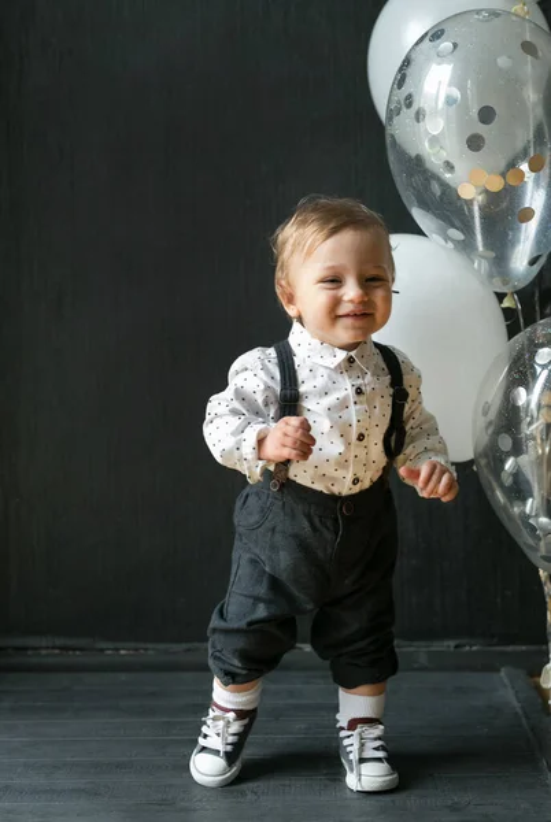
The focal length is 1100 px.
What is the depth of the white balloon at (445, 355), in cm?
160.9
